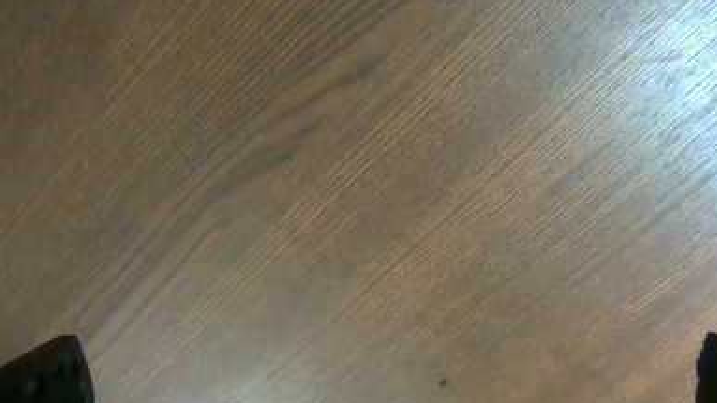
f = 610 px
1. Compare the spot at <551, 206> with the spot at <704, 400>: which one is closer to the camera?
[a] the spot at <704, 400>
[b] the spot at <551, 206>
a
2. Give the depth of the spot at <471, 319> relative to the camera.
[a] 47.5 centimeters
[b] 30.9 centimeters
b
3. Distance of the spot at <714, 118> from the lens?
[a] 16.3 centimeters
[b] 26.5 centimeters
[c] 42.8 centimeters
[d] 10.1 centimeters
b
